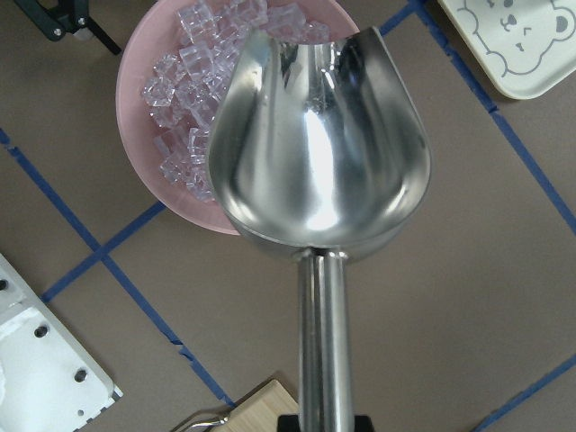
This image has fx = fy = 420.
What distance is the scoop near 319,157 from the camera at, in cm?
14.8 cm
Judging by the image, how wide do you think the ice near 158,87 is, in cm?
2.6 cm
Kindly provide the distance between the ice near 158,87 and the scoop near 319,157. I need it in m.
0.228 m
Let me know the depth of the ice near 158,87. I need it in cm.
32.9 cm
